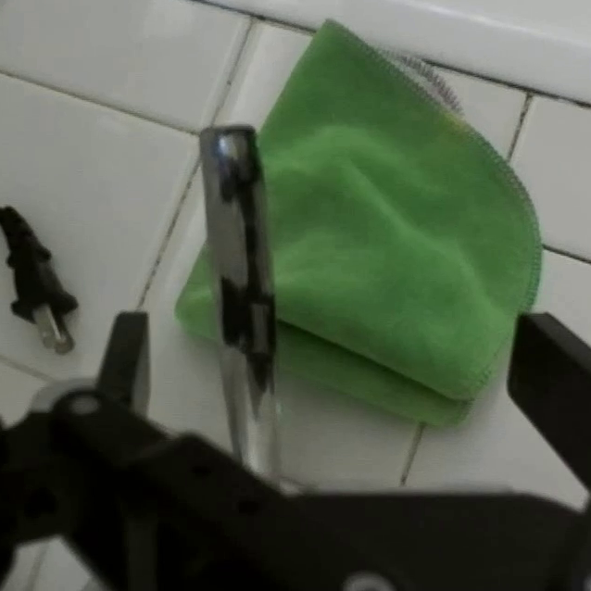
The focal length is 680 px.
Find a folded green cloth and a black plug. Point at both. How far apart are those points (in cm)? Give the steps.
Folded green cloth: pixel (396, 231), depth ≈ 23.6 cm
Black plug: pixel (40, 282), depth ≈ 25.7 cm
Difference across the image ≈ 13.0 cm
Depth difference = 25.7 - 23.6 = 2.1 cm
Straight-line distance = √(difference across the image² + depth difference²) = √(13.0² + 2.1²) = 13.2 cm
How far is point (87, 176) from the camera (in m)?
0.281
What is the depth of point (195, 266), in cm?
24.6
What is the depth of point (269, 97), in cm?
27.5
